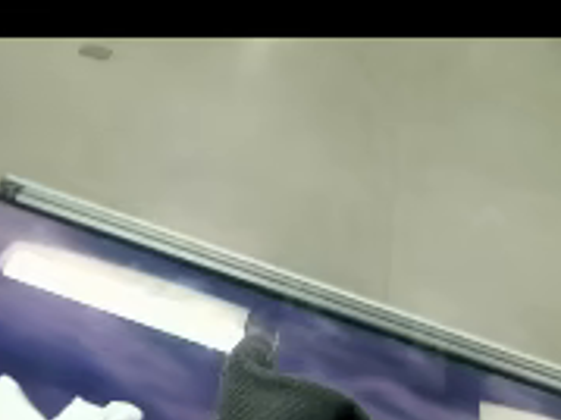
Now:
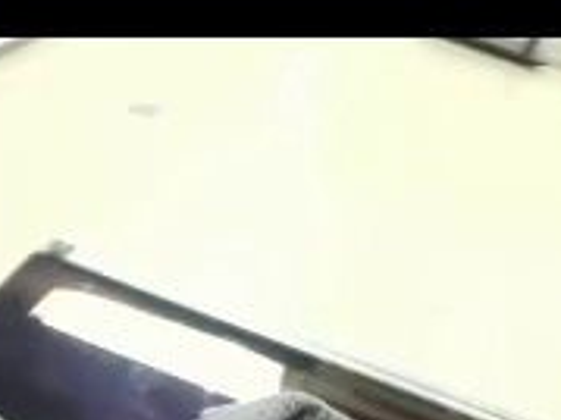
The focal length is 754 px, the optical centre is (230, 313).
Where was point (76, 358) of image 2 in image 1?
[27, 303]
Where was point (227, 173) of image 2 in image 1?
[185, 109]
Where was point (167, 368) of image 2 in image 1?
[124, 310]
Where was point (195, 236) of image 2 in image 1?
[153, 174]
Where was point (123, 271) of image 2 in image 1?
[77, 211]
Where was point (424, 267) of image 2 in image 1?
[391, 203]
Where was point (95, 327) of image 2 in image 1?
[47, 270]
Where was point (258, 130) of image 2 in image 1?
[218, 63]
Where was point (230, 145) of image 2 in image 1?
[188, 80]
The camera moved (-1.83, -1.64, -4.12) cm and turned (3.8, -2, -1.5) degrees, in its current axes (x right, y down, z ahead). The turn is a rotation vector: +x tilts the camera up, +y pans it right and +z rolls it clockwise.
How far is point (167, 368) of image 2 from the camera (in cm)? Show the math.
Match in image 1: (124, 310)
Lens distortion: small
With the camera's turn undone = (124, 310) rotated by (-3.8, 2, 1.5) degrees = (150, 358)
Shift in x = 150 − 167 = -17 px
Pixels from centre = 150 − 230 = -80 px
Depth = (focal length × move right − pixels from centre × move ahead) / shift = (754 × (-1.83) − (-80) × (-4.12)) / (-17) = (-1379.82 − 329.6) / (-17) = -1709.42 / (-17) = 100.6 cm
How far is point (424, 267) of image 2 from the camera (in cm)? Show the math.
Match in image 1: (391, 203)
Lens distortion: small
With the camera's turn undone = (391, 203) rotated by (-3.8, 2, 1.5) degrees = (420, 258)
Shift in y = 258 − 267 = -9 px, too small to triangulate
Estimated depth ≈ 136.0 cm
